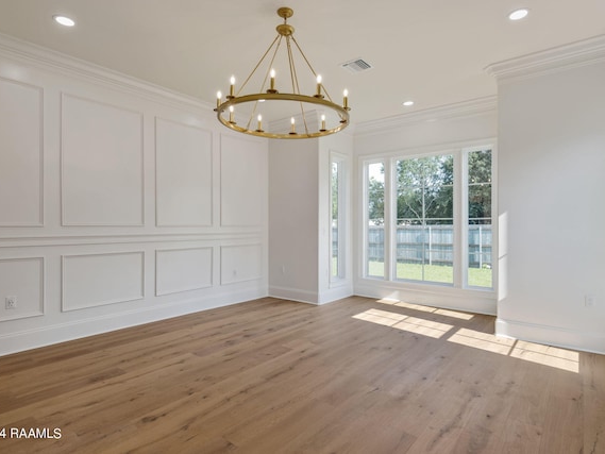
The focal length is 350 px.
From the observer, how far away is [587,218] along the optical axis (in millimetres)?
3289

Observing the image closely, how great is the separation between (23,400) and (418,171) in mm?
5217

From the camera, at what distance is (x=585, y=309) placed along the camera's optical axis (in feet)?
10.9

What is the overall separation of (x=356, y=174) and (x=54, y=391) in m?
4.87

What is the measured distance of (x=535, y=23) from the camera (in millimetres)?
2942

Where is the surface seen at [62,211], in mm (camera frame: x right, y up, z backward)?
(-2448, 163, -3640)

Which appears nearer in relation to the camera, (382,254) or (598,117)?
(598,117)

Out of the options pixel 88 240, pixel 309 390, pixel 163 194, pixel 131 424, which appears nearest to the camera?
pixel 131 424

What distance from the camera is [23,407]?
7.74 ft

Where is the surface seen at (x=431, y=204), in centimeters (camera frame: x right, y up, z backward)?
(196, 34, -536)

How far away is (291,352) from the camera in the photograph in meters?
3.36

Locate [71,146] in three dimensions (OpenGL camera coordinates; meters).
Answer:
(-2.40, 0.84, -3.72)

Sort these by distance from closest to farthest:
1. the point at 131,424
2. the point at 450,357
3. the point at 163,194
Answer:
1. the point at 131,424
2. the point at 450,357
3. the point at 163,194

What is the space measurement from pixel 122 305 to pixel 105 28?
2.86 meters

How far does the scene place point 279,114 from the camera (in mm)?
5431

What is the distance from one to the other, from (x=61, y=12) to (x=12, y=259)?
222cm

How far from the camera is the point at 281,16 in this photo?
2823 mm

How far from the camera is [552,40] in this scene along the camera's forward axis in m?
3.20

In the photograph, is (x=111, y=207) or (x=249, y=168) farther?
(x=249, y=168)

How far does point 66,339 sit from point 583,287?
5.13 meters

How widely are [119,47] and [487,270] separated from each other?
5.12 metres

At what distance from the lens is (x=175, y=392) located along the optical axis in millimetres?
2556
